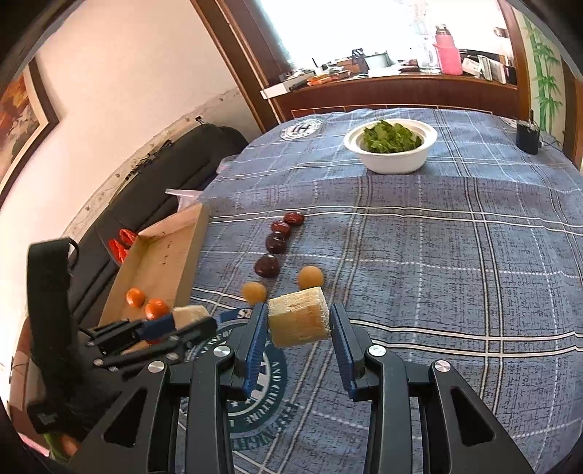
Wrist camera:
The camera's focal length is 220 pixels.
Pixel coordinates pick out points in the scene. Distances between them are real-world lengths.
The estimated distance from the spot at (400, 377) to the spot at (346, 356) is 1 inch.
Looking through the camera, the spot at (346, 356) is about 3 inches away.
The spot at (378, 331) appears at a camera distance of 7 inches.
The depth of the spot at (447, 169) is 11 inches.
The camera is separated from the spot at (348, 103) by 29 inches.
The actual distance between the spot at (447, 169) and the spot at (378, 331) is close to 11 inches.
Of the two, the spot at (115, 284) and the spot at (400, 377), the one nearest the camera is the spot at (400, 377).
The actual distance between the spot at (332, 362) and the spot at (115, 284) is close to 17 inches.
